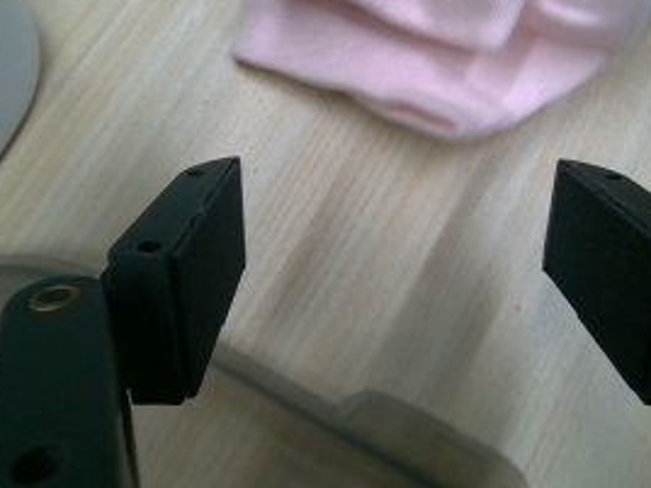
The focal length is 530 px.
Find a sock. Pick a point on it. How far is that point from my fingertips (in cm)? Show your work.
Where the fingertips would meet: pixel (406, 231), depth ~ 11.4 cm
Sock: pixel (460, 20), depth ~ 13.6 cm
Forward = object depth - fingertip depth = 13.6 - 11.4 = 2.2 cm
Right of the fingertips ~ 1.6 cm
Down from the fingertips ~ -5.3 cm
Straight-line distance = sqrt(forward**2 + right**2 + down**2) = sqrt(2.2**2 + 1.6**2 + (-5.3)**2) = 6.0 cm
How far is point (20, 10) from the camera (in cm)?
12.2
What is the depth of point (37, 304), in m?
0.067
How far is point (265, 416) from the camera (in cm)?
11.7
